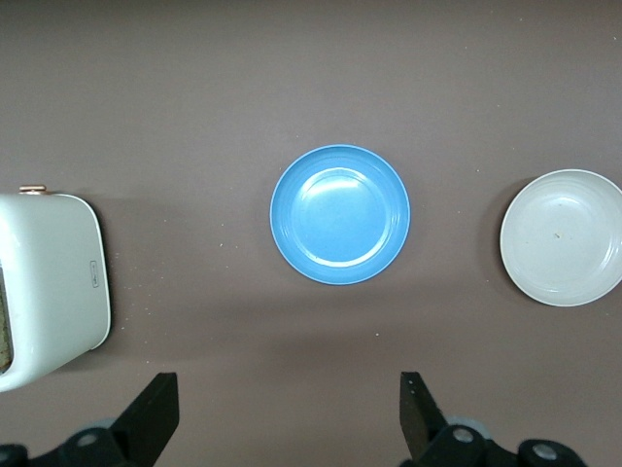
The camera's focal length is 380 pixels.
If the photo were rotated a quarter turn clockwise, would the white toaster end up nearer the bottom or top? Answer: Top.
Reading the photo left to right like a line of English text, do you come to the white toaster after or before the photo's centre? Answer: Before.
